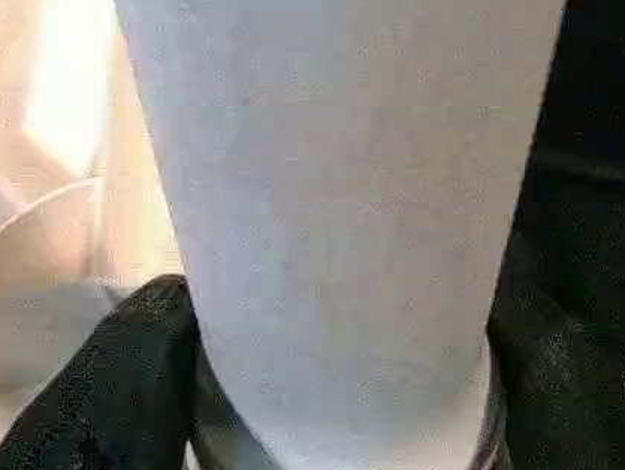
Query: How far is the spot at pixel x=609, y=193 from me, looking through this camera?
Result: ~22.4 cm
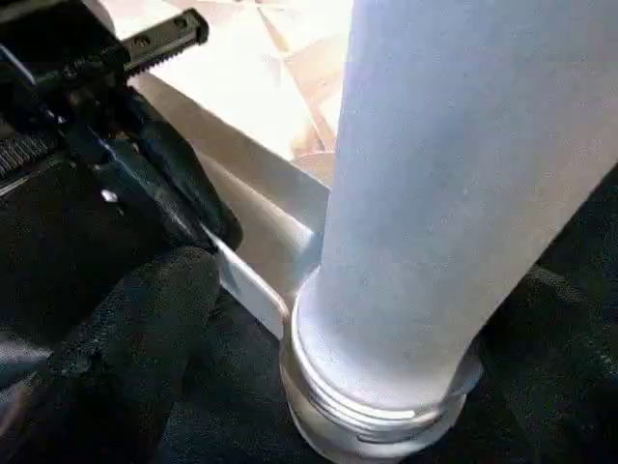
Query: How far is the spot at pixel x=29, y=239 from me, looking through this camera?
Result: ~19.9 cm
